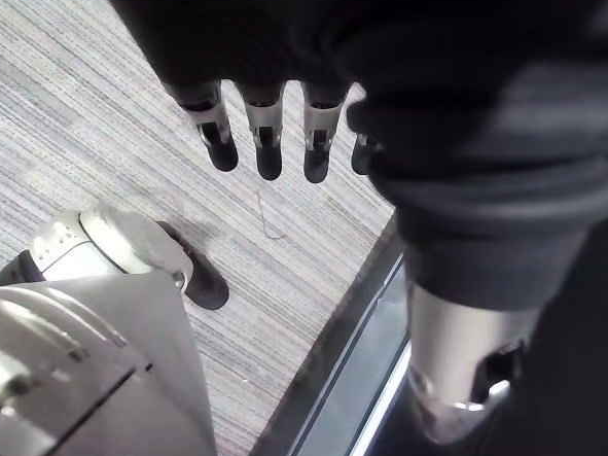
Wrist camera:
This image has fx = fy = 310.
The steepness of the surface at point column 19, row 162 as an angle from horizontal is 0 degrees.
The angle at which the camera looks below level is 69 degrees.
